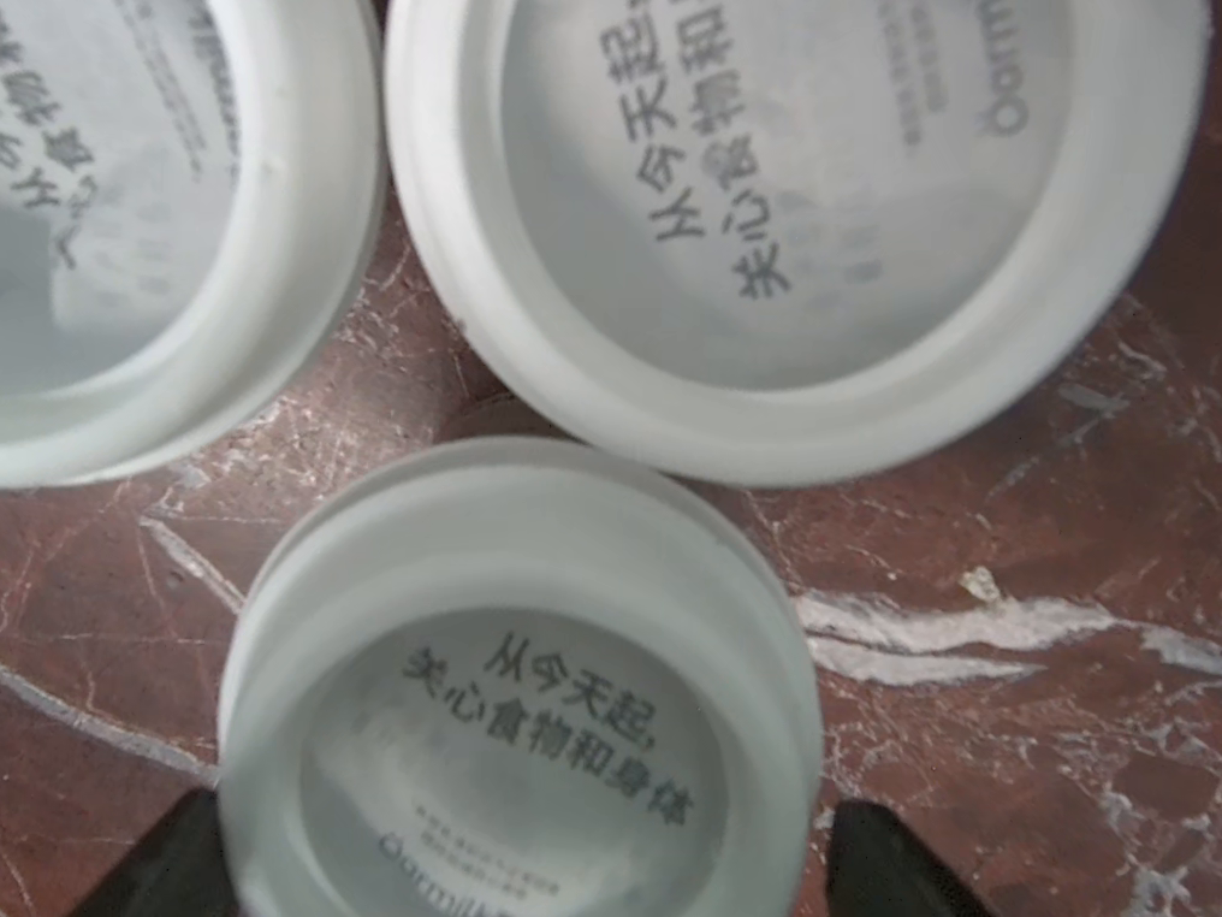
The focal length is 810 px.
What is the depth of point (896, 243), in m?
0.080
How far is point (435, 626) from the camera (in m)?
0.093
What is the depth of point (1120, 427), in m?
0.154
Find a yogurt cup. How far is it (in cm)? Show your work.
Pixel: (517, 703)
Edge pixels: (220, 756), (820, 756)
Span in pixels = 820 - 220 = 600 px
Real span ~ 6.8 cm
Distance = focal length * real span / span in pixels = 810 * 6.8 / 600 = 9.2 cm
